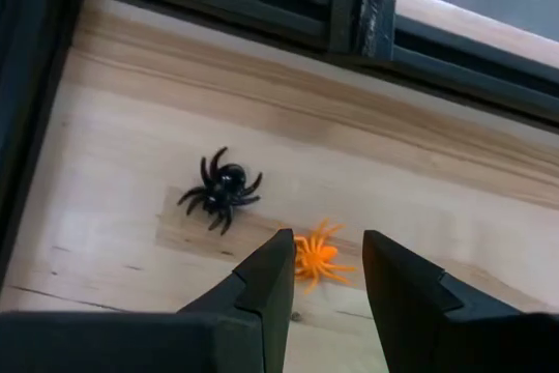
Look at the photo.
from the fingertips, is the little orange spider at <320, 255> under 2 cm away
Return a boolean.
False
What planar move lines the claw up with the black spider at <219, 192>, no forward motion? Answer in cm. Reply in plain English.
Along its own axes, the gripper should go toward the black spider at <219, 192> by 4 cm to the left and 1 cm up.
